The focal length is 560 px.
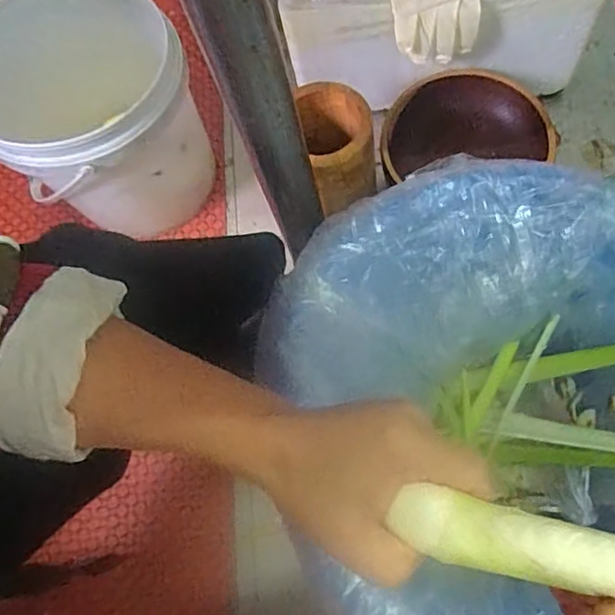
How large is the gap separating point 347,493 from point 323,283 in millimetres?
210

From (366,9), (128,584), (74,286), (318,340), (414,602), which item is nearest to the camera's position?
(74,286)

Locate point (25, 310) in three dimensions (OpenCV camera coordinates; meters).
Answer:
(-0.133, 0.001, 0.289)

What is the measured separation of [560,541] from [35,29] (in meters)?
0.834

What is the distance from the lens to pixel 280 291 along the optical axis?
451 millimetres

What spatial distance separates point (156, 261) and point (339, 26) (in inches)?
12.01

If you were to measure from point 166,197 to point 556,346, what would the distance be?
572mm

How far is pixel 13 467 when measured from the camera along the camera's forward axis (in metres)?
0.435

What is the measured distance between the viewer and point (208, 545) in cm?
72.4

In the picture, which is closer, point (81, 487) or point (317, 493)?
point (317, 493)

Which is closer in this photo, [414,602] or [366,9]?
[414,602]

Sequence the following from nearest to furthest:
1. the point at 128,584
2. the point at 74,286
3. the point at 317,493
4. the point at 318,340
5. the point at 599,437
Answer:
the point at 317,493, the point at 74,286, the point at 318,340, the point at 599,437, the point at 128,584

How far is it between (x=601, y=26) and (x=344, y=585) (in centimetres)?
70.8

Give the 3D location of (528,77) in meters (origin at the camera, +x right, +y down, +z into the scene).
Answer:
(0.255, -0.264, 0.615)

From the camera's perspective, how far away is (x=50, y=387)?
0.281 metres

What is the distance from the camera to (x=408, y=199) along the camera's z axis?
17.68 inches

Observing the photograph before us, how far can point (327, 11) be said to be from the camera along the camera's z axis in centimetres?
56.4

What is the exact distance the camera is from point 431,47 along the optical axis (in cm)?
56.8

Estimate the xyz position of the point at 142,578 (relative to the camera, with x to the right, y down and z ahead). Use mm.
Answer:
(-199, 336, 729)

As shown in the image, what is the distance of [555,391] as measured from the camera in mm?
594

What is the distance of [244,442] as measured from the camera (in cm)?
27.8

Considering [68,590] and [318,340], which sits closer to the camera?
[318,340]

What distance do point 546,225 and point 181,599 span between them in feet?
2.013
